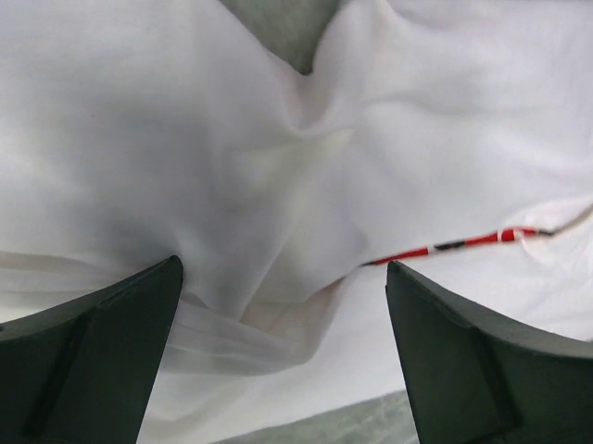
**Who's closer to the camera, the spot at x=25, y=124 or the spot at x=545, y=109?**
The spot at x=25, y=124, by the look of it.

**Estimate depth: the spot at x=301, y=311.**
The depth is 18.7cm.

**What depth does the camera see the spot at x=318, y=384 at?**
It's about 21.9cm away.

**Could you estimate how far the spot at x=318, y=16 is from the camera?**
The spot at x=318, y=16 sits about 12.2cm away.

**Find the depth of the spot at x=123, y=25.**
Approximately 10.5cm.

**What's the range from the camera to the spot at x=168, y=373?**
The spot at x=168, y=373 sits about 17.1cm away.

